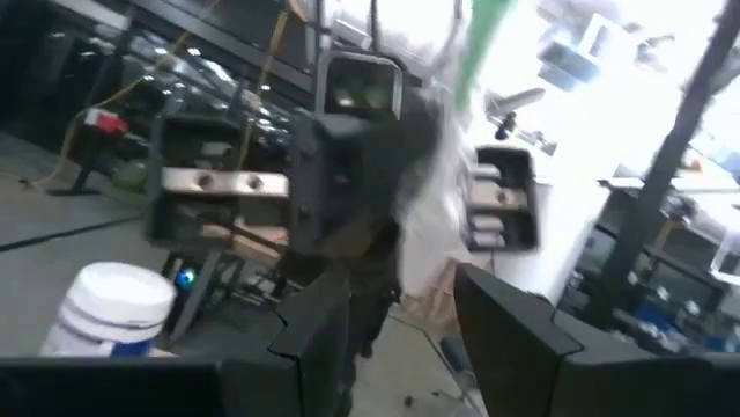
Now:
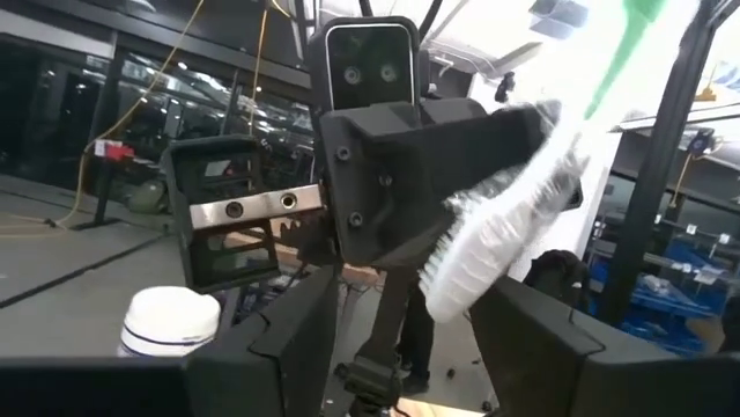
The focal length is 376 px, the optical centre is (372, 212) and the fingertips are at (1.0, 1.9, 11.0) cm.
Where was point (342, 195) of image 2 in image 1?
[299, 186]
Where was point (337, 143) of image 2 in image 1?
[305, 138]
